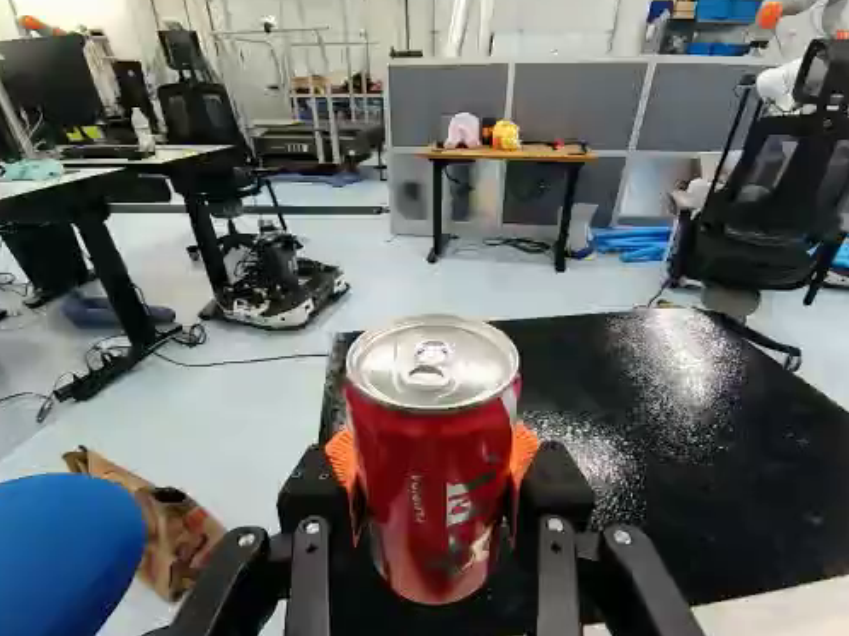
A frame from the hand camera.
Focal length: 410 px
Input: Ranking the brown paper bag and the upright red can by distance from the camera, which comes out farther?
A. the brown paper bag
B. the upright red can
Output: A
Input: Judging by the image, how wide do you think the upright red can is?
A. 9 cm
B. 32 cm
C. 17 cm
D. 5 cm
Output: D
